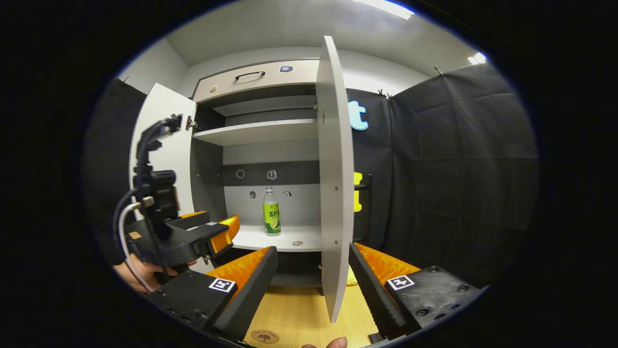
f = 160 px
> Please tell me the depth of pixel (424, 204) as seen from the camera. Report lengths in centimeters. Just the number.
77.5
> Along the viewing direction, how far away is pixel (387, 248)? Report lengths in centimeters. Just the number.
102.0
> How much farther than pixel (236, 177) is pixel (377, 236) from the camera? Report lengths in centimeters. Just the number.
32.5
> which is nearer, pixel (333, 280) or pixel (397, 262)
pixel (397, 262)
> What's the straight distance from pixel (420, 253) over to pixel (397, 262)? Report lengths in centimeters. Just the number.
104.0
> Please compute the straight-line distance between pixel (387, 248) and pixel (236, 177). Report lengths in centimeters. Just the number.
123.1
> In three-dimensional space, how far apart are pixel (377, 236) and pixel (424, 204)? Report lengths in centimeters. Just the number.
48.6
